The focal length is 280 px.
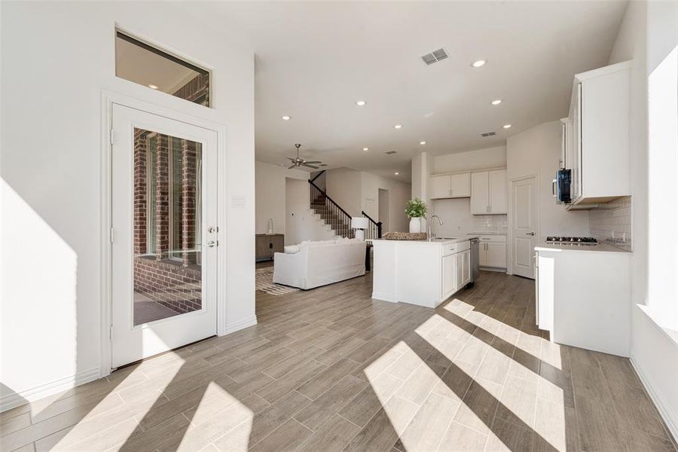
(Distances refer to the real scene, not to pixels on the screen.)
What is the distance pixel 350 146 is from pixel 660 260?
622 cm

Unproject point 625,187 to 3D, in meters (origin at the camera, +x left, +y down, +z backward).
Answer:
(-2.44, -0.33, -2.41)

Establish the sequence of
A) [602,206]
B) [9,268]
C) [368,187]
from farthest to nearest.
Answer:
[368,187] → [602,206] → [9,268]

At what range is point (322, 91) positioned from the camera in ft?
14.2

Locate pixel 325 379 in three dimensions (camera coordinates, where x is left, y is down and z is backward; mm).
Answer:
(96, 1118, -2066)

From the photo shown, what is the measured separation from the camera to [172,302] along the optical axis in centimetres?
259

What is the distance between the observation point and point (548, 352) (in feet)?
8.18

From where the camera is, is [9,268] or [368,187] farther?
[368,187]

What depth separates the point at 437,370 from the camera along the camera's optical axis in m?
2.18

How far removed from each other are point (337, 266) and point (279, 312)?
2.00m

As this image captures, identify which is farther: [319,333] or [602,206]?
[602,206]

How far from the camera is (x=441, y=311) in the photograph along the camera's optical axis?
3670 millimetres

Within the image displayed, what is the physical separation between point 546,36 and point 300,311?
4.20 meters

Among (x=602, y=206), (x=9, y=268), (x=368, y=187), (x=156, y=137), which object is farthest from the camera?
(x=368, y=187)

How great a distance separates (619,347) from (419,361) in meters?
1.75

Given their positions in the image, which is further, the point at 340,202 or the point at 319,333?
the point at 340,202

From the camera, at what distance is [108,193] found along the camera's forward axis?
2.14m

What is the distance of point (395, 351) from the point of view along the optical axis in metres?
2.50

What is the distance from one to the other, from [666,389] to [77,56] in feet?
14.3

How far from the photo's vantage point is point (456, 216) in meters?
7.81

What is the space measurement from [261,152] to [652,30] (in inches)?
292

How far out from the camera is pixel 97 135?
6.88ft

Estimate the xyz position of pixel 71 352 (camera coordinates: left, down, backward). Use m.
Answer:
(1.87, 0.88, -1.97)
